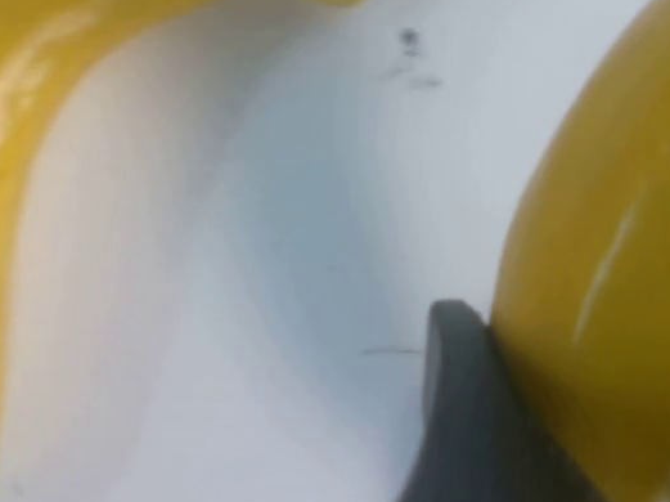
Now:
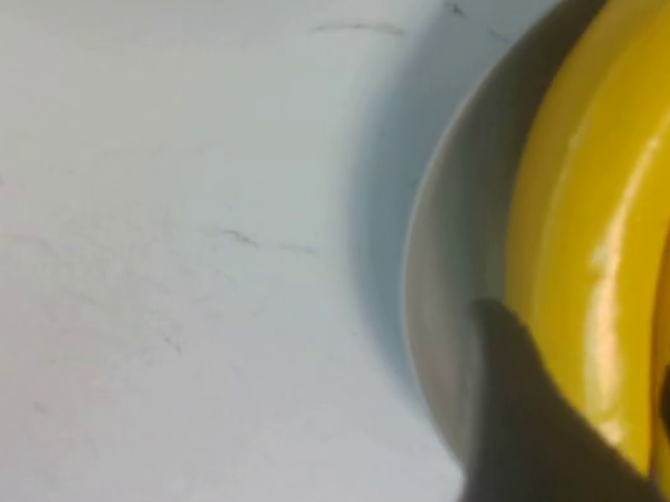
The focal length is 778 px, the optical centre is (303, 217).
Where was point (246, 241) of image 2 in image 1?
out of view
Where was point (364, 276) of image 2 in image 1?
out of view
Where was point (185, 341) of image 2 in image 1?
out of view
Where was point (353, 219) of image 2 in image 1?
out of view
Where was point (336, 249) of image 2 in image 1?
out of view
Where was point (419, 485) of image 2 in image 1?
out of view
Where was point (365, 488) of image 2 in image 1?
out of view
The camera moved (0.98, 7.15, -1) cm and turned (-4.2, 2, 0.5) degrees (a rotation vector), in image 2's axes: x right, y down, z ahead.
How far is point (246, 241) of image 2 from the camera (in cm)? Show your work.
Match in image 1: out of view, so can't triangulate
Estimated depth ≈ 23.2 cm
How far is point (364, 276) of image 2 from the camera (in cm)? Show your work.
Match in image 1: out of view, so can't triangulate
Estimated depth ≈ 23.3 cm
